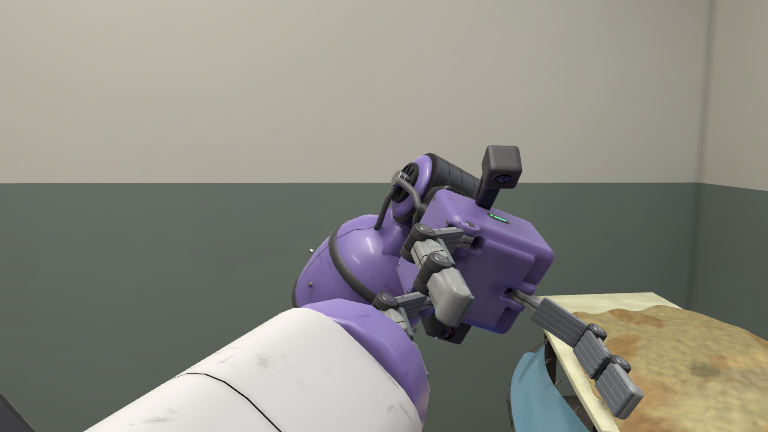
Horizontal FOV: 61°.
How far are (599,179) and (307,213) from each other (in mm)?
994

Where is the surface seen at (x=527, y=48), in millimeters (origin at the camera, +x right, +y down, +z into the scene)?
(465, -543, 2124)

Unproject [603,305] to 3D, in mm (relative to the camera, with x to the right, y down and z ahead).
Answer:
(522, 213, 1560)

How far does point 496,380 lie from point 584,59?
112.1 cm

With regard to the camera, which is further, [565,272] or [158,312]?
[565,272]

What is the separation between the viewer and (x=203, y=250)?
6.638 feet

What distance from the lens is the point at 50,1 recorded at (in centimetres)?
185.7

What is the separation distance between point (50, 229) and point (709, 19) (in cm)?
222.5

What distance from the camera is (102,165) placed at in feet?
6.360

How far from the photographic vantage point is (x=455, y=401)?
224.0cm

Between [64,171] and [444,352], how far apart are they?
1.316 meters

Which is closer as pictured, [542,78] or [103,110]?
[103,110]

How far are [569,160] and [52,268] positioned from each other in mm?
1664

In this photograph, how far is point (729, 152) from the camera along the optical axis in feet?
7.038

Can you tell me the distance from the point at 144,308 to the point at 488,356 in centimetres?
113.3

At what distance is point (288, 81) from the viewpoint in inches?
78.85

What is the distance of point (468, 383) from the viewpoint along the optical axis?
224.0cm

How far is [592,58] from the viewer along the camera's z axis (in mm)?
2168

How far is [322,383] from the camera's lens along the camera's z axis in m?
0.217

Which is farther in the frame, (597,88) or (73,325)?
(597,88)

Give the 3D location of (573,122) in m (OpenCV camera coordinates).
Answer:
(0.632, -0.312, 2.185)
